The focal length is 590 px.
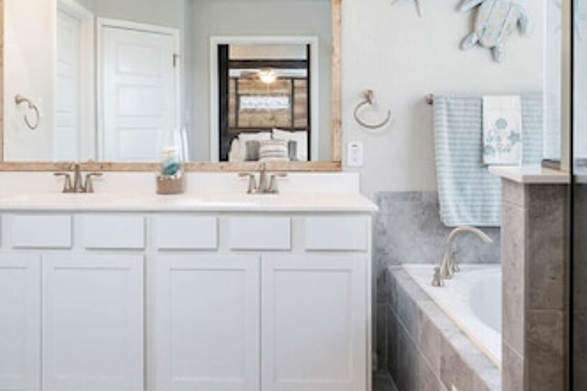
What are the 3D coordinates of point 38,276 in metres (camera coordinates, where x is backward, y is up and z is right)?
(-2.40, -0.33, -1.04)

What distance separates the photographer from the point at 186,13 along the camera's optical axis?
280cm

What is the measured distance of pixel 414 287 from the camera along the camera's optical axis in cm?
264

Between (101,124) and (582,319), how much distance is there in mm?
2227

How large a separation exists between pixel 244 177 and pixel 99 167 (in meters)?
0.71

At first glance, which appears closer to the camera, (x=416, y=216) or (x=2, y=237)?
(x=2, y=237)

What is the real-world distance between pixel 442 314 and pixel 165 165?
4.53 ft

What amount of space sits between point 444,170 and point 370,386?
1024 mm

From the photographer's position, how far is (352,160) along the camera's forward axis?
9.49 ft

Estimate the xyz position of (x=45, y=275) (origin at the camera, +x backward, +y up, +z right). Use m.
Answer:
(-2.40, -0.32, -1.01)

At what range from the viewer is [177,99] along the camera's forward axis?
112 inches

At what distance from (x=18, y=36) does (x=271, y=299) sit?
1771mm

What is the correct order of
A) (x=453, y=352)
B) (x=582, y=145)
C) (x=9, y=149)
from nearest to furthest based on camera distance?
(x=582, y=145), (x=453, y=352), (x=9, y=149)

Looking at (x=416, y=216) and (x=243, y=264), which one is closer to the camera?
(x=243, y=264)

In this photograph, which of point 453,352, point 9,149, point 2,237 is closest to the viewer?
point 453,352

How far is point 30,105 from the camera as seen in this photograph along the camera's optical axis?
281cm

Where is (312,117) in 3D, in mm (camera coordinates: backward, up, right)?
(-2874, 384, 87)

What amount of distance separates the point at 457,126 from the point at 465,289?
0.74m

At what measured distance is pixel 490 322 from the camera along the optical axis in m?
2.80

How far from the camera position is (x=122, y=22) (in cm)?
280

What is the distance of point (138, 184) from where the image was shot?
9.44 ft

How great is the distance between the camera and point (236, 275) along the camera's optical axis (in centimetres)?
244
